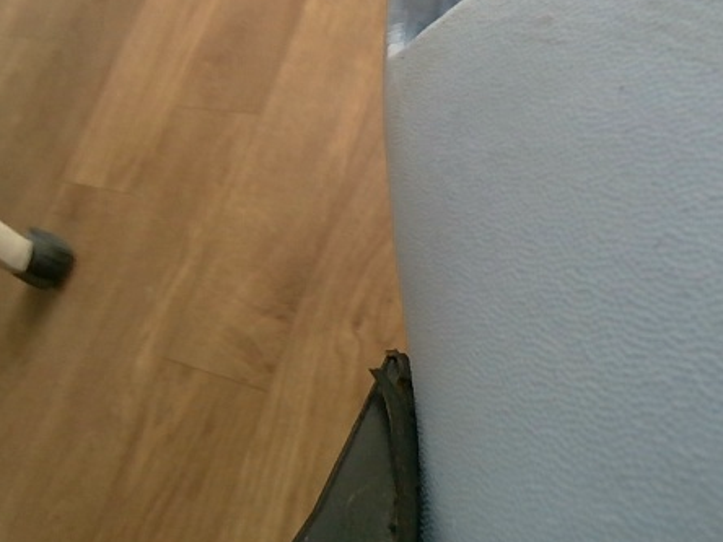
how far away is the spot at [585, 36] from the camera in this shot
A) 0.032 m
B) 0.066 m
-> B) 0.066 m
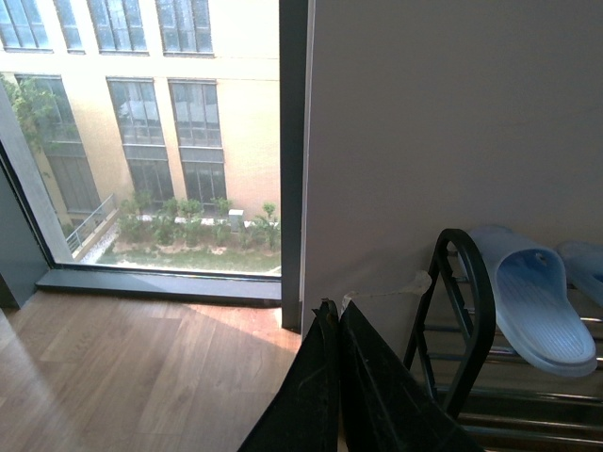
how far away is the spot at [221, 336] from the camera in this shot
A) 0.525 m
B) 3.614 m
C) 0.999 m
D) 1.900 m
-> C) 0.999 m
